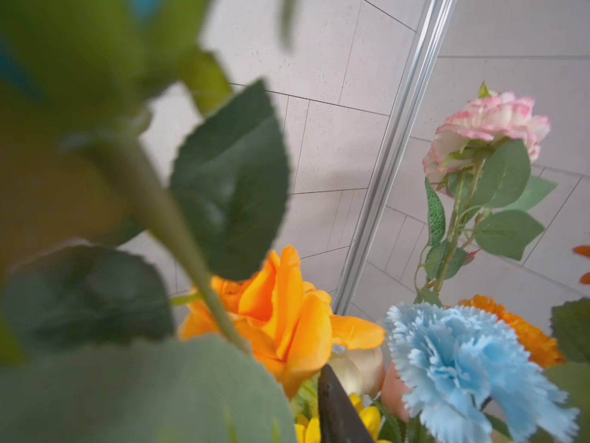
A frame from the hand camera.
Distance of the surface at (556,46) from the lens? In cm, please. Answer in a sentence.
Relative to the camera, the surface at (556,46) sits at a depth of 32.7 centimetres.
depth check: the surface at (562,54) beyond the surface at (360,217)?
No
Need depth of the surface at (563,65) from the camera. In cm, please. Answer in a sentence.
From where the picture was taken, the surface at (563,65) is about 32.6 centimetres away.
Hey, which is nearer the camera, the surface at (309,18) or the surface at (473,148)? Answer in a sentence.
The nearer to the camera, of the surface at (309,18) and the surface at (473,148), is the surface at (473,148).
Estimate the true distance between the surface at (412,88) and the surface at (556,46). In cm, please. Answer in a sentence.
The vector from the surface at (412,88) to the surface at (556,46) has a length of 17.2 centimetres.
